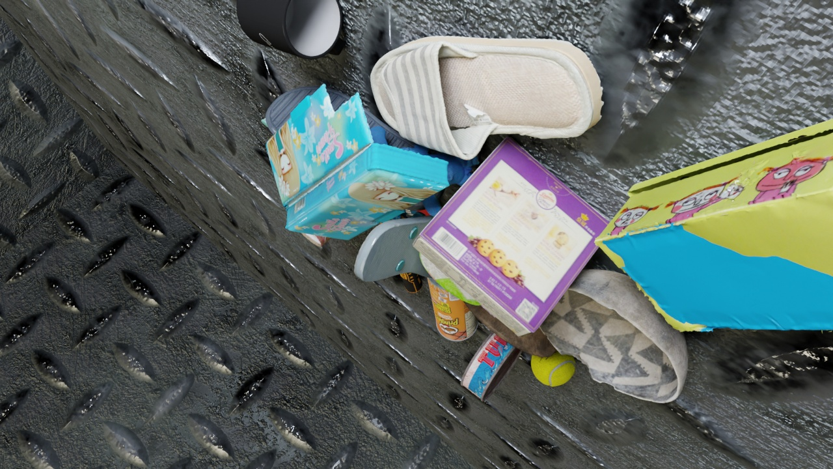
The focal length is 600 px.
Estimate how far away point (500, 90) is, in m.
0.531
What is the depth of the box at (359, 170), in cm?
66.0
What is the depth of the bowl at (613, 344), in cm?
65.7
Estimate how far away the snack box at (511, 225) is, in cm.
59.7
